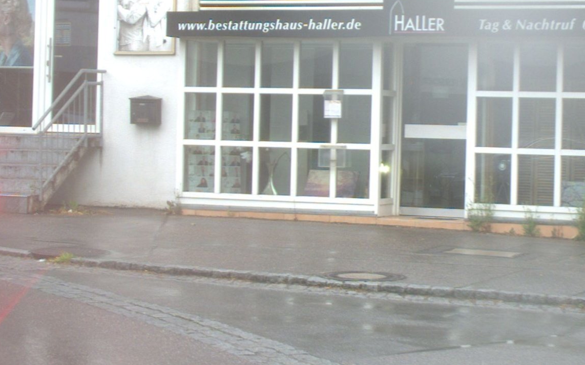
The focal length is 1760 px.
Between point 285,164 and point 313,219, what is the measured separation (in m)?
1.04

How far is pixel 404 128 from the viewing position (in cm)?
2181

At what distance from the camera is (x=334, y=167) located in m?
23.5

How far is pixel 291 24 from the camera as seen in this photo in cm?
2136

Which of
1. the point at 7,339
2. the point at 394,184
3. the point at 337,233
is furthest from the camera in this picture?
the point at 394,184

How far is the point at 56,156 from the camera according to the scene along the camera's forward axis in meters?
22.1

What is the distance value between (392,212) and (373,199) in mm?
314

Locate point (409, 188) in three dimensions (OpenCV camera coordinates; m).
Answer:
(1.45, 0.07, 21.77)

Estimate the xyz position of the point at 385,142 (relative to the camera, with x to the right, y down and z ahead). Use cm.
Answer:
(113, -48, 2120)

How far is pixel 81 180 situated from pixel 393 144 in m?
4.54

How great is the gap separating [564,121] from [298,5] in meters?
3.76

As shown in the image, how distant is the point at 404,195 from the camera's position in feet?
71.3

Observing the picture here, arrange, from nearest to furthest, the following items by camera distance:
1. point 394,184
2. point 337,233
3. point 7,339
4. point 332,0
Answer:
point 7,339
point 337,233
point 394,184
point 332,0

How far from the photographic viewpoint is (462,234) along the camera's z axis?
20.3 m

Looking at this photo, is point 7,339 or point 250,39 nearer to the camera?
point 7,339

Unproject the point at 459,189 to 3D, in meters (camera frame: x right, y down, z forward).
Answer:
(2.33, 0.10, 24.48)

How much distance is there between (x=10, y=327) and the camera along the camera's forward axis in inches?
428

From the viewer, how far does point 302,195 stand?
21.7 meters

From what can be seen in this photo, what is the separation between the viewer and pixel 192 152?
22.4m

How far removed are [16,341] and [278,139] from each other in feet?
42.8

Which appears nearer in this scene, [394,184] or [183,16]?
[394,184]

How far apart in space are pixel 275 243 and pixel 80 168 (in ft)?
14.5

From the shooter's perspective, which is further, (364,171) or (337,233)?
(364,171)
